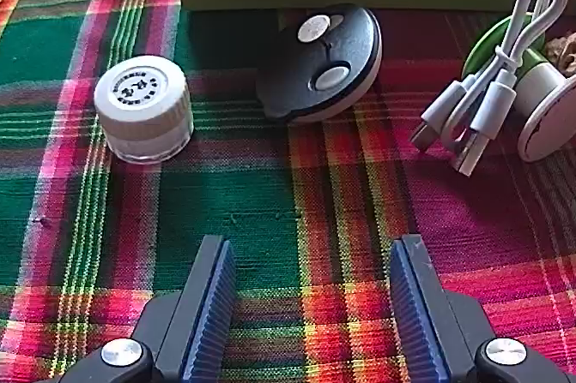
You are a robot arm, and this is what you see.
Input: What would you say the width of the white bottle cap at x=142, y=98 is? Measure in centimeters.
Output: I'd say 2.5 centimeters.
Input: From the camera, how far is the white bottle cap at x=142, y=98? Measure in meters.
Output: Close to 0.139 meters.
